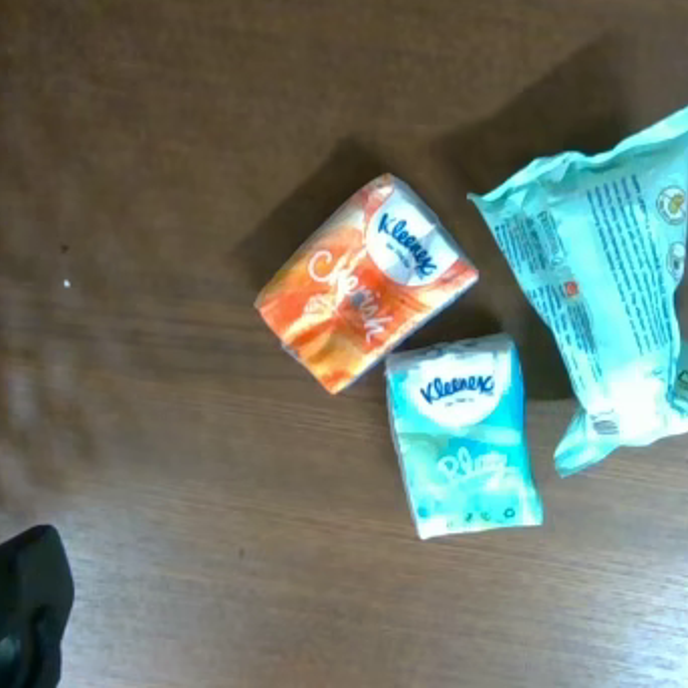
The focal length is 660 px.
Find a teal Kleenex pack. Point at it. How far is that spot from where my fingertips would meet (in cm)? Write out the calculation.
Where the fingertips would meet: at (390, 559), depth ≈ 9.5 cm
Teal Kleenex pack: at (455, 383), depth ≈ 25.1 cm
Forward = object depth − fingertip depth = 25.1 − 9.5 = 15.6 cm
Right of the fingertips ≈ 2.3 cm
Down from the fingertips ≈ -1.3 cm
Straight-line distance = √(forward² + right² + down²) = √(15.6² + 2.3² + (-1.3)²) = 15.8 cm
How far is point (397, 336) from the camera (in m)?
0.254
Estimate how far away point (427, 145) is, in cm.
26.5
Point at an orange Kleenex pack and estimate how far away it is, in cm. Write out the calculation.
Position in the image: (379, 268)
Edges: (284, 344), (438, 220)
Span in the image = √((438 − 284)² + (344 − 220)²) = 198 px
Real span ≈ 7.7 cm
Distance from the camera = focal length × real span / span in the image = 660 × 7.7 / 198 = 25.7 cm
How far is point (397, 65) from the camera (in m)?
0.260
